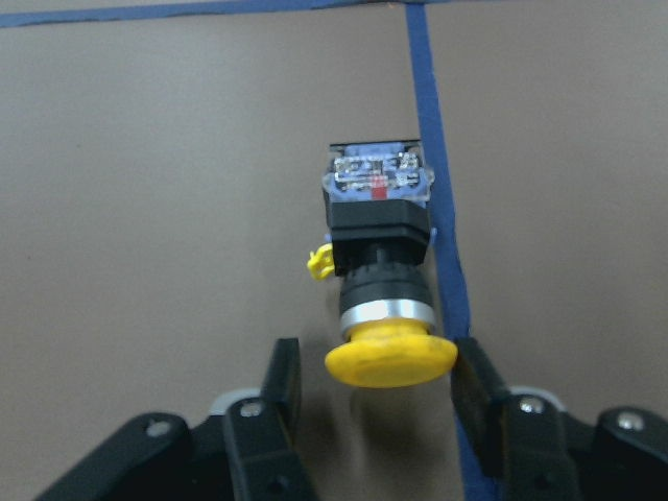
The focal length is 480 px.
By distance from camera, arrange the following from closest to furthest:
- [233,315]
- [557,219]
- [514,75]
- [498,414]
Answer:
[498,414]
[233,315]
[557,219]
[514,75]

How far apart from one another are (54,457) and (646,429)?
15.8cm

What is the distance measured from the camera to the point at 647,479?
0.303 ft

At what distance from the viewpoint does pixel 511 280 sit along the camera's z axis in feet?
0.58

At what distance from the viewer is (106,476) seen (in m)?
0.09

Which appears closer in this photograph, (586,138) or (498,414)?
(498,414)

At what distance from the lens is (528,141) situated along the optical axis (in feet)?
0.68

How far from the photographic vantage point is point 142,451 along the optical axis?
94mm

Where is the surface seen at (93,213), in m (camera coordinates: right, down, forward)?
(-0.095, -0.014, 0.187)

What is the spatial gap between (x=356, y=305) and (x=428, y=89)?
127 mm

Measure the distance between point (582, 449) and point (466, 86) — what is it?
16.6 cm

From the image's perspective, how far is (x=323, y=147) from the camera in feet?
0.66

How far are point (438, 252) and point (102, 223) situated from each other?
0.422 feet

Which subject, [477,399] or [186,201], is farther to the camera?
[186,201]

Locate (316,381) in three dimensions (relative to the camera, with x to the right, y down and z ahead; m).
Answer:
(-0.007, 0.043, 0.158)

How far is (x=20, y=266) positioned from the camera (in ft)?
0.58

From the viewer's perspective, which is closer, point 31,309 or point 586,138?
point 31,309

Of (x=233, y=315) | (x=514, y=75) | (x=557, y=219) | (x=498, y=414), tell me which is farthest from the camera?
(x=514, y=75)

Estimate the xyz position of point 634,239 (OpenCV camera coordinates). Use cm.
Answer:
(11.3, -0.4, 18.4)

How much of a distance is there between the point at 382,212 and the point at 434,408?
6.5 centimetres

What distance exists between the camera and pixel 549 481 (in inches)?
3.19

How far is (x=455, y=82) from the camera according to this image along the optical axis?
0.726 ft

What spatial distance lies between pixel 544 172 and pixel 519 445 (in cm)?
13.9
